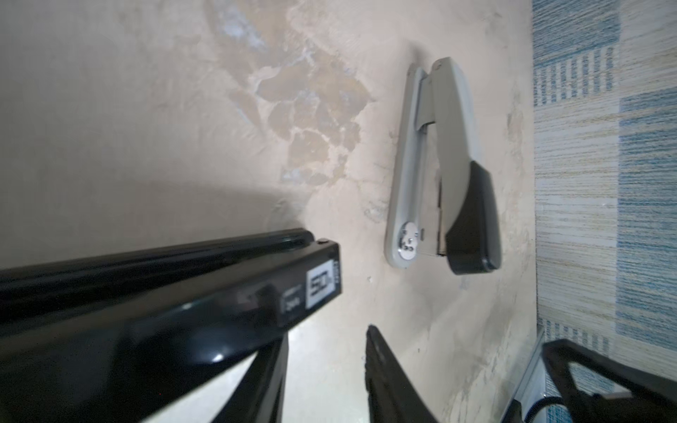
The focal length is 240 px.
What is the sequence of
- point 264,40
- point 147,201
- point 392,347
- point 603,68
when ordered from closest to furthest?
point 147,201
point 264,40
point 392,347
point 603,68

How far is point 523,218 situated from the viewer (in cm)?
41.3

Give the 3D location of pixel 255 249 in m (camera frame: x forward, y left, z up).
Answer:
(0.102, 0.030, -0.018)

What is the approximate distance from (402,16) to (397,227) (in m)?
0.160

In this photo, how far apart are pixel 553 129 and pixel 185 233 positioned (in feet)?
2.112

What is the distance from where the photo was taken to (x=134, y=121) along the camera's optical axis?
92 millimetres

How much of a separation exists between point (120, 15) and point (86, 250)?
0.082 metres

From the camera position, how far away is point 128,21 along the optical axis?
90 millimetres

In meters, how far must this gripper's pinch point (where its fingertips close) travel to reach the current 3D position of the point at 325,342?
0.066

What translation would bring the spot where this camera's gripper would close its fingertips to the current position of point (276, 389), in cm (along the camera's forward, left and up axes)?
(-2.8, 1.3, 0.3)

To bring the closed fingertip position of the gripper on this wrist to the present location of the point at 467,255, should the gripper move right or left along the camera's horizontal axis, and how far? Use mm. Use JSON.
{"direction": "right", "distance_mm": 86}

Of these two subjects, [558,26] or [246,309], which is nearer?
[246,309]

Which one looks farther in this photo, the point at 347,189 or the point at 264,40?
the point at 347,189

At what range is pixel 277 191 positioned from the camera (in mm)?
129

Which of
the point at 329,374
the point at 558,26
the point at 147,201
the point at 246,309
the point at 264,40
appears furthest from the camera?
the point at 558,26

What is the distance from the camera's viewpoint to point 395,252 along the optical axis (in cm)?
18.2

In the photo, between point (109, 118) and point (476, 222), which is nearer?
point (109, 118)

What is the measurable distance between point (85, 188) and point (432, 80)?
214mm

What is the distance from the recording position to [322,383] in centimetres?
15.1

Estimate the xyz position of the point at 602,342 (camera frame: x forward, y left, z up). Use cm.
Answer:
(46.0, -54.0, -25.0)

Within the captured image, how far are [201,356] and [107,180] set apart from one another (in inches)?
2.77

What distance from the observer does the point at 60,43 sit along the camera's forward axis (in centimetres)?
7.9

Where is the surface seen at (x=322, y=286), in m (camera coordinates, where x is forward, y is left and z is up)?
(0.101, 0.001, -0.033)

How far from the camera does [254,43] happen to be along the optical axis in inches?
4.69

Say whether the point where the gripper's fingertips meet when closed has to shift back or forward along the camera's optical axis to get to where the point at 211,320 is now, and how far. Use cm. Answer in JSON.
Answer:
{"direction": "back", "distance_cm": 2.8}

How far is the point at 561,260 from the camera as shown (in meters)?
0.484

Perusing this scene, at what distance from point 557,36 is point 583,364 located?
1.830 feet
